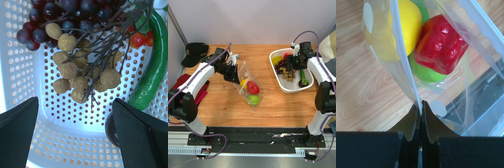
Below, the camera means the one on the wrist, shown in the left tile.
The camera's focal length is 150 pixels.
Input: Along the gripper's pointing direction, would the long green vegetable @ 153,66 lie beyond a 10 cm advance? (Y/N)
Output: N.
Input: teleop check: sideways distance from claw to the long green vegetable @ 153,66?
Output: Roughly 11.0 cm to the right for the long green vegetable @ 153,66.
